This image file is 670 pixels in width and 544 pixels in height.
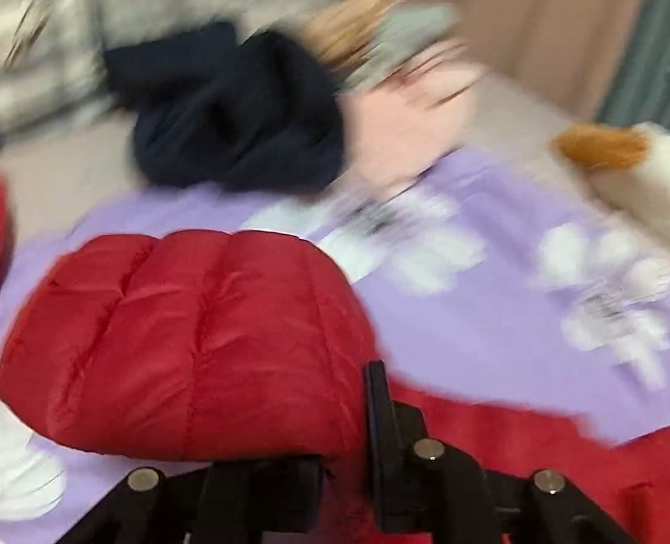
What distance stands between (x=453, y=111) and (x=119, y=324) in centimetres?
47.6

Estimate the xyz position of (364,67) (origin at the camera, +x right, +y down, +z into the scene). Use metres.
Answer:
(0.030, -0.227, 0.399)

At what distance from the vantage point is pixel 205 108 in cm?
33.2

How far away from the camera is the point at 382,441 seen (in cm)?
8.3

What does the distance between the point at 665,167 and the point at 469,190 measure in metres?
0.28

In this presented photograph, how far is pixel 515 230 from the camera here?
413 millimetres

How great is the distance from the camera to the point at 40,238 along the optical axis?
0.28m

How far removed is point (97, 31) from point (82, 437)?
0.55 meters

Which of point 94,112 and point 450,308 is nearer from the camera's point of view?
point 450,308

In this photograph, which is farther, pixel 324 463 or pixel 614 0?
pixel 614 0

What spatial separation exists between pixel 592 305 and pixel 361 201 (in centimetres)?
27.8

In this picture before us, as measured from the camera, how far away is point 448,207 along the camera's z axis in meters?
0.45

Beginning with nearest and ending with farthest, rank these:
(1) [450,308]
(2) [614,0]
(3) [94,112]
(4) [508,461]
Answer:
(4) [508,461] → (1) [450,308] → (3) [94,112] → (2) [614,0]

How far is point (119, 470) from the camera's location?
0.16 meters

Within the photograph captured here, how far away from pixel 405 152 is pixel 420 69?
0.369 ft

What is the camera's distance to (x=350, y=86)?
0.41 metres

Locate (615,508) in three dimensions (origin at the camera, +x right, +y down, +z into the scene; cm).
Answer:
(16.0, 13.7, 15.4)

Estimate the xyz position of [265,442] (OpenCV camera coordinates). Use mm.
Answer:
(-15, 37, 79)

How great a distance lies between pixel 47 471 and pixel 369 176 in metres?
0.39

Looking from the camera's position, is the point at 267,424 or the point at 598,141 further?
the point at 598,141

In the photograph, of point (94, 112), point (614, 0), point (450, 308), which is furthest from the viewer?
point (614, 0)

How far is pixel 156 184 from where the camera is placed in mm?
342

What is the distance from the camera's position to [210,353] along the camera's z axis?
9.5cm
